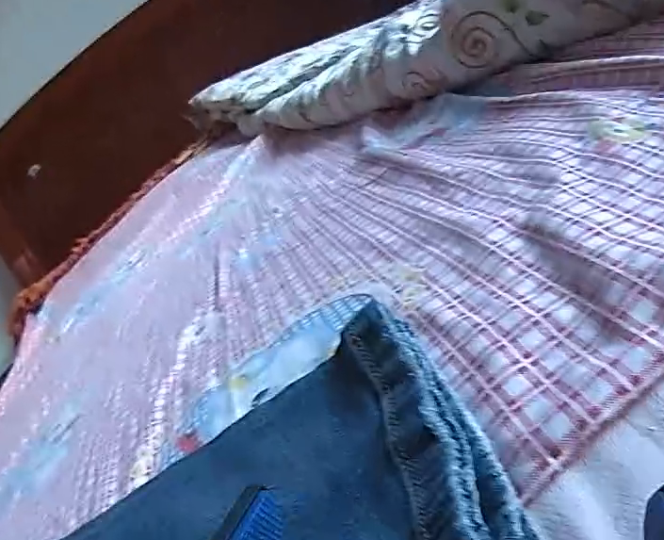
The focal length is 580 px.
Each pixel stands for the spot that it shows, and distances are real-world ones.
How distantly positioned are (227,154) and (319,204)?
2.759 feet

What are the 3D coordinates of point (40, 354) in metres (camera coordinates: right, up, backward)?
(-0.621, -0.152, -1.110)

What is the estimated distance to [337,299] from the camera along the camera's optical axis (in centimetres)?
34.5

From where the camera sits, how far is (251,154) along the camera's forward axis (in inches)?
43.47

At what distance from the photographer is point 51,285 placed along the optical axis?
4.998 feet

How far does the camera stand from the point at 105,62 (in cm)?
186.6

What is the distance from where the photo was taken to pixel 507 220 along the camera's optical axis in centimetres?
28.5

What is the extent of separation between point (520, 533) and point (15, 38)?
229.0 cm

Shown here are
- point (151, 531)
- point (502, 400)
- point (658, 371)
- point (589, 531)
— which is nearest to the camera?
point (589, 531)

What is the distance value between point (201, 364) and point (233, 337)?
0.101 ft

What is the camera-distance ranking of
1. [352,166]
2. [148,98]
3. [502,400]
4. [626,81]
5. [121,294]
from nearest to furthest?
[502,400], [626,81], [352,166], [121,294], [148,98]

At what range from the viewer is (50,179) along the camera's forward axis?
187.9cm

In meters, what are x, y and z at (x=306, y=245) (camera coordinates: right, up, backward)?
(-0.021, 0.020, -0.480)

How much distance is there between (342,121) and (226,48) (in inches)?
49.89

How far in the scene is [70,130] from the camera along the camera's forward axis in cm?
187.4

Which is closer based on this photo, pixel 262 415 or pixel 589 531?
pixel 589 531

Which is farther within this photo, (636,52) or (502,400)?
(636,52)

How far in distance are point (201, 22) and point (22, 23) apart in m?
0.70

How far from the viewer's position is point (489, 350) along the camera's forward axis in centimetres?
21.6

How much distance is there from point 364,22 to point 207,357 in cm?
182.6

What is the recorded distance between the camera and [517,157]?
13.32 inches

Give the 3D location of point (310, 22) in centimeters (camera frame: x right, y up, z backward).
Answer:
(-11.1, 87.2, -194.4)
